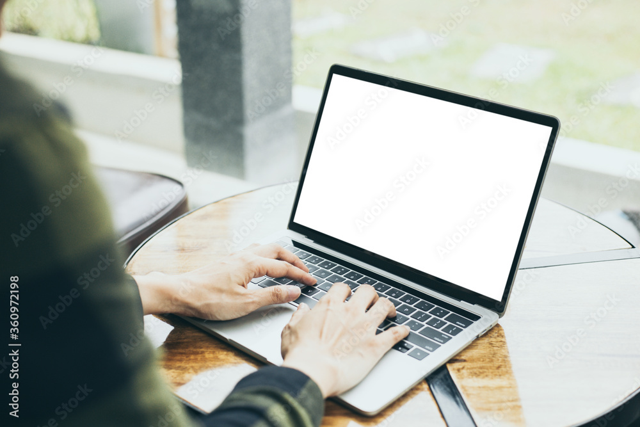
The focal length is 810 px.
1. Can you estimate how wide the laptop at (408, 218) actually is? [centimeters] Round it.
about 25cm
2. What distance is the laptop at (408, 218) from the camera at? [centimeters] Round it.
about 89cm
